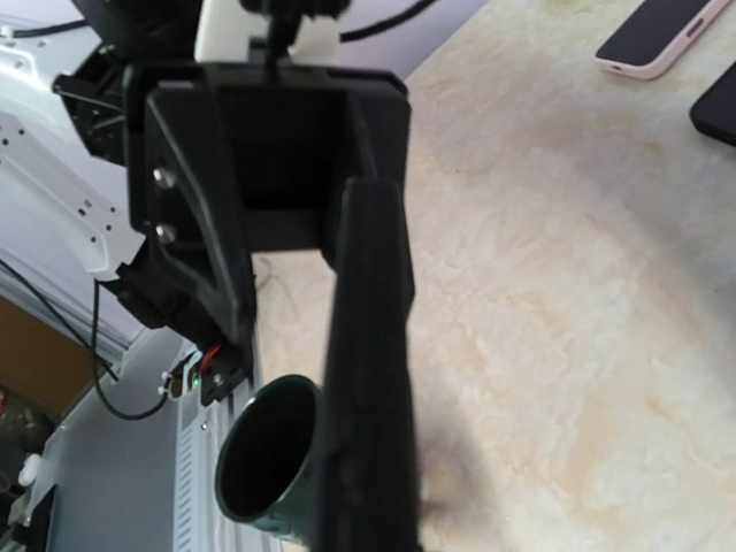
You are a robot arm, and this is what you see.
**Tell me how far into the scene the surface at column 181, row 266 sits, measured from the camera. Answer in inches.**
The camera is 7in from the surface at column 181, row 266.

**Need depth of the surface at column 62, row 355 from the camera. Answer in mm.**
1520mm.

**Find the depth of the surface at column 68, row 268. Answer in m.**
Its depth is about 0.80m.

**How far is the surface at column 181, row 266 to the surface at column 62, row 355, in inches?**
It's about 62in.

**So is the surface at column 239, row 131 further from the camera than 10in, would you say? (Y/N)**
N

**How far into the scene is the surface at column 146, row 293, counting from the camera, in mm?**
The camera is 554mm from the surface at column 146, row 293.

